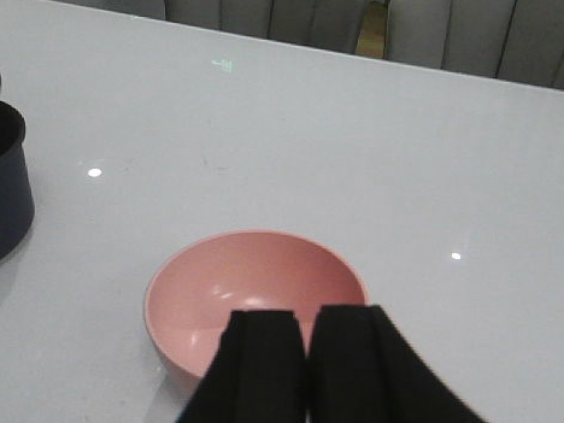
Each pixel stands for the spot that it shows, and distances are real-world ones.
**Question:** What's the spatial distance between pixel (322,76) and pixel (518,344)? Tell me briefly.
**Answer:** The estimated distance from pixel (518,344) to pixel (322,76) is 0.505 meters.

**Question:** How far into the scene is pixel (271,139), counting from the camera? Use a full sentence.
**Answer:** In this image, the depth of pixel (271,139) is roughly 0.658 meters.

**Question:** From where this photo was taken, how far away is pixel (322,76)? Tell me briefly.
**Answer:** Pixel (322,76) is at a depth of 0.827 meters.

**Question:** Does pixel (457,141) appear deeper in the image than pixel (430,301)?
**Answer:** Yes.

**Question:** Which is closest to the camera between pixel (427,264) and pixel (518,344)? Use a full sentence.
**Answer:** Pixel (427,264) and pixel (518,344) differ in depth, and the closer of them is pixel (518,344).

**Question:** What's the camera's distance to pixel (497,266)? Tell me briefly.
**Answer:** Pixel (497,266) has a depth from the camera of 0.496 meters.

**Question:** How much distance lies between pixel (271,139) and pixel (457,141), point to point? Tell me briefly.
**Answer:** Going straight from pixel (271,139) to pixel (457,141) covers 0.216 meters.

